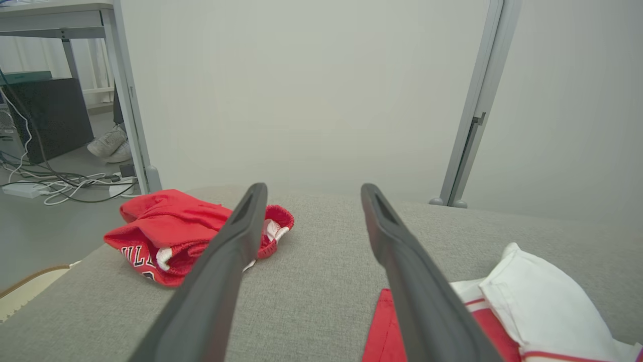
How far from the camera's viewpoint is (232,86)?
0.707m

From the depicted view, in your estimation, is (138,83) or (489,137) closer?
(489,137)

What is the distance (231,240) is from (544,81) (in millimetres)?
813

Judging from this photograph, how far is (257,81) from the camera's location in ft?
2.266

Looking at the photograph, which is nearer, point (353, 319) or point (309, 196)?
point (353, 319)

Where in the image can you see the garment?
(532, 301)

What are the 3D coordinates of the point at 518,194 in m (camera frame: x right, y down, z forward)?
(0.578, 0.058, 0.703)

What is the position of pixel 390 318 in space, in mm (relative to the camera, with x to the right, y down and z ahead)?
(65, 134, 227)

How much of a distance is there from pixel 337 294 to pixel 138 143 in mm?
947

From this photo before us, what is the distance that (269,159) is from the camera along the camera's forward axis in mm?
780

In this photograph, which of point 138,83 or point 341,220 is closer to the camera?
point 341,220

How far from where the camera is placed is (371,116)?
0.681m

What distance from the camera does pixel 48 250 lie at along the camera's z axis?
790 millimetres

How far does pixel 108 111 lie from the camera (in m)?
2.494

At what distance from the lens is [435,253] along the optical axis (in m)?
0.318

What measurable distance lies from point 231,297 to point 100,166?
1.803 meters

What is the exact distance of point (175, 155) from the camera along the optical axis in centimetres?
82.7

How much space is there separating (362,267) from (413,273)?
9.47 inches
